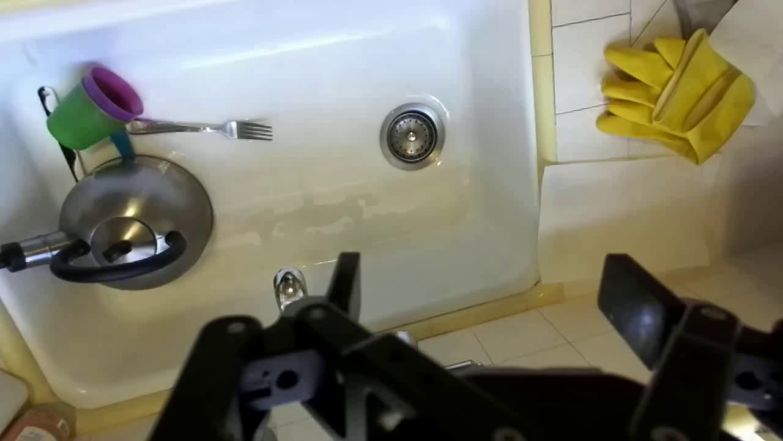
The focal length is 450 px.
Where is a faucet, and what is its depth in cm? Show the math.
Pixel: (289, 277)
Endpoints: (285, 268), (292, 301)
Size in pixels = sqrt((292 - 285)^2 + (301 - 268)^2) = 34 px
Real size: about 3.0 cm
Depth = focal length * real size / size in pixels = 450 * 3.0 / 34 = 39.7 cm
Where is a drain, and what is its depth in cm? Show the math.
Pixel: (411, 130)
Endpoints: (412, 103), (412, 169)
Size in pixels = 169 - 103 = 66 px
Real size: about 10.9 cm
Depth = focal length * real size / size in pixels = 450 * 10.9 / 66 = 74.3 cm
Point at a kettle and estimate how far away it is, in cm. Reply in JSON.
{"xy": [129, 241], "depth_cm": 57.0}
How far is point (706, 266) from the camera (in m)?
0.729
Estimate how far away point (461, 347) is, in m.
0.641
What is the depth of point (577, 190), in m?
0.655
